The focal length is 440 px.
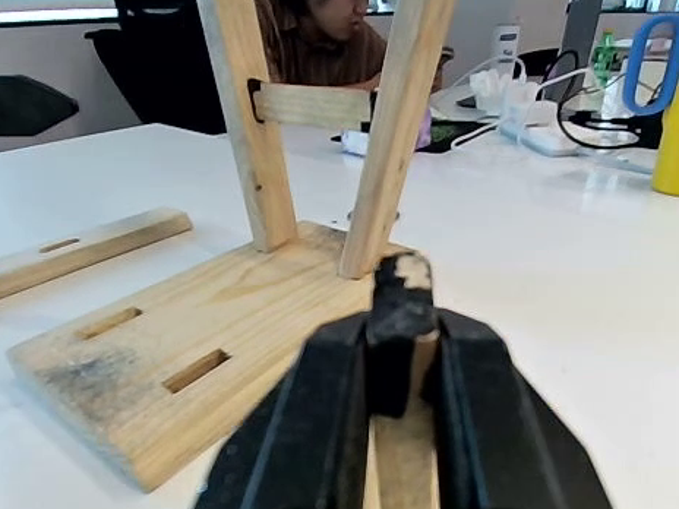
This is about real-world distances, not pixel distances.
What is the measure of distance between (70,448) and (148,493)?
0.175ft

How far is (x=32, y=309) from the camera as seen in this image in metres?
0.328

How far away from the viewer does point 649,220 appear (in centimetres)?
38.4

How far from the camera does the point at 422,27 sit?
24.4cm

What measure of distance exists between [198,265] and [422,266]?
0.270 meters

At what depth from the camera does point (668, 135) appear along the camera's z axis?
48.8 centimetres

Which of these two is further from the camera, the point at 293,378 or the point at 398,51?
the point at 398,51

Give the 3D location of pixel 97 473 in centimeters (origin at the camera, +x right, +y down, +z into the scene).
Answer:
(-10.6, 9.7, 19.9)

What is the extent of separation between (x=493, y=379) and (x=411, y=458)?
2.9 centimetres

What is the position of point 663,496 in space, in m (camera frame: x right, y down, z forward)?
(0.126, 0.094, 0.152)

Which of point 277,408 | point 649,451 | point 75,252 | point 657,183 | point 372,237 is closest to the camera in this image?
point 277,408

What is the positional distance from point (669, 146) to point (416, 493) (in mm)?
564

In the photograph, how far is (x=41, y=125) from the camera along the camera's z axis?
0.861 ft

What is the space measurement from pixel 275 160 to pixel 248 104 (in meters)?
0.041

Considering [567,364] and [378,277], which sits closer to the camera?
[378,277]

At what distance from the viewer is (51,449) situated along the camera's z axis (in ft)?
0.704

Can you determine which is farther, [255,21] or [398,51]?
[255,21]

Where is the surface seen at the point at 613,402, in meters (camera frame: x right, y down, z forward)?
(0.133, 0.071, 0.196)

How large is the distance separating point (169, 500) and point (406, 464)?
0.141 meters

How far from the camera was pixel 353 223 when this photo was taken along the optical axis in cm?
29.9

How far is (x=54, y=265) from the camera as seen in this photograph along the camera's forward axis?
374 millimetres

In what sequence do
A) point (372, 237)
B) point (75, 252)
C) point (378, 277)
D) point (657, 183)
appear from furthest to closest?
point (657, 183), point (75, 252), point (372, 237), point (378, 277)

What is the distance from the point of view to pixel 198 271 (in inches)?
13.14
